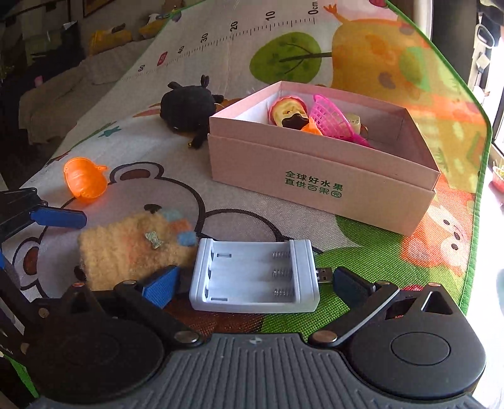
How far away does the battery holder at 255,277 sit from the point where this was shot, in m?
0.128 m
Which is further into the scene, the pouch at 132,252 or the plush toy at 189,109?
the plush toy
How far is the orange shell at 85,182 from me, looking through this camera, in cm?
20.9 cm
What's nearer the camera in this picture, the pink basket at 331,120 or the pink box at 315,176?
the pink box
